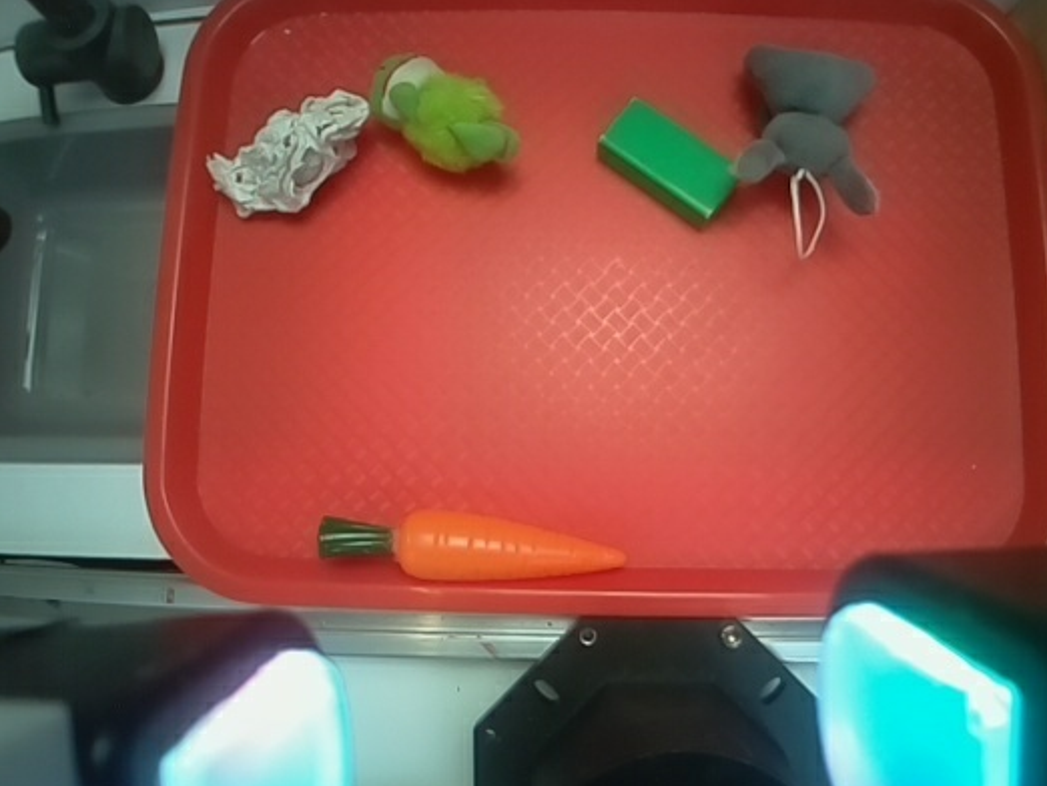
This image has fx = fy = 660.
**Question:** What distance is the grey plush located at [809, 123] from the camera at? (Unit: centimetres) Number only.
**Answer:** 27.6

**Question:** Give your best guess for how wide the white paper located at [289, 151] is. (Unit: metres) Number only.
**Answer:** 0.034

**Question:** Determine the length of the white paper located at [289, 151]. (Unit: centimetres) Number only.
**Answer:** 7.5

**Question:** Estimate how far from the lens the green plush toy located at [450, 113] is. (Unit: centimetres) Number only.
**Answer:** 26.8

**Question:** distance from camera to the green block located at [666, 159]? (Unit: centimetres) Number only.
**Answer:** 29.2

